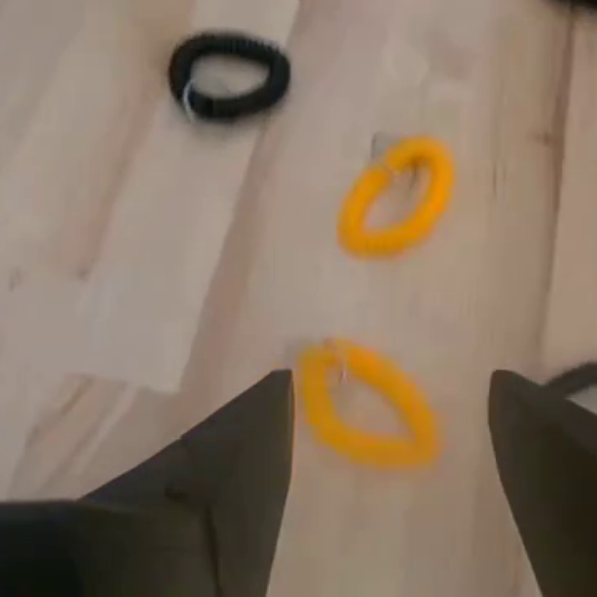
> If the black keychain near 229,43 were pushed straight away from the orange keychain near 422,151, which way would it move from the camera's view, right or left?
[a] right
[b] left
[b]
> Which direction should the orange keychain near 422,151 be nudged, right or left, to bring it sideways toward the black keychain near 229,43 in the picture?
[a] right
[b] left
[b]
